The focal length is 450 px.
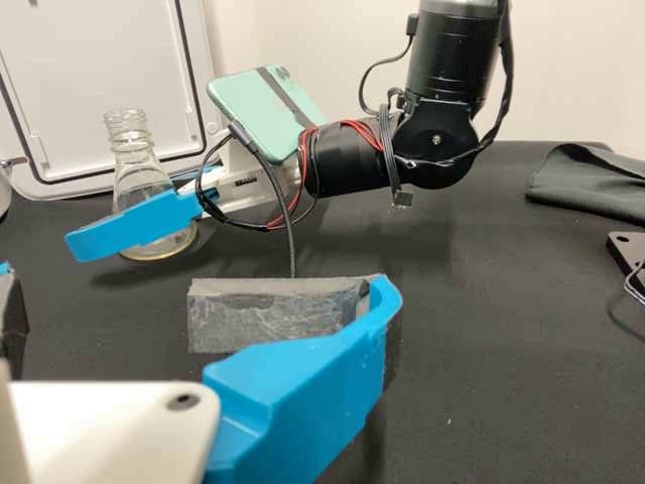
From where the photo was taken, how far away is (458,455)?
0.242 m

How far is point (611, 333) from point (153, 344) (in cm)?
32.3

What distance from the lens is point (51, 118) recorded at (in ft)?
1.728

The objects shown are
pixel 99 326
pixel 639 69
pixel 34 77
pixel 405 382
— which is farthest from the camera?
pixel 639 69

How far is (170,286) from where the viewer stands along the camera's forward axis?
15.45 inches

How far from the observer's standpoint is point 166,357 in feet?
1.039

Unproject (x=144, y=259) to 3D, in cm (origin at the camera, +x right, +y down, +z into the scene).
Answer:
(-16.6, 1.5, 42.7)

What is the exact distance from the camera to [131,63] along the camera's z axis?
543 millimetres

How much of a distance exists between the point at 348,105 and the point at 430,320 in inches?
17.09

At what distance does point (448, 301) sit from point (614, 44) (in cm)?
47.1

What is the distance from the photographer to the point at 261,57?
0.665 metres

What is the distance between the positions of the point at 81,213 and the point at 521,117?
1.957ft

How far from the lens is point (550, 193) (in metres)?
0.493

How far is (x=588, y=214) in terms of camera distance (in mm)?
472

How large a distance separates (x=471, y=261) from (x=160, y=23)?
0.445m

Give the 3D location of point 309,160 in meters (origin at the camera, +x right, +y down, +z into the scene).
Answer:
(-0.008, -0.064, 0.348)

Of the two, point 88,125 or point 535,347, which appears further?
point 88,125

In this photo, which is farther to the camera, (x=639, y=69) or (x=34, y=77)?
(x=639, y=69)

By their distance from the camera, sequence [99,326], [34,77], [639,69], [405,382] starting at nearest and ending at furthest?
1. [405,382]
2. [99,326]
3. [34,77]
4. [639,69]

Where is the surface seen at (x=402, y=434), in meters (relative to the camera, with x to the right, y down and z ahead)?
(0.046, 0.107, 0.255)

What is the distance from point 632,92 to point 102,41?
676 millimetres

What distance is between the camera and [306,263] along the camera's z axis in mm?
413

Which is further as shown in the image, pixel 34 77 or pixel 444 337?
pixel 34 77
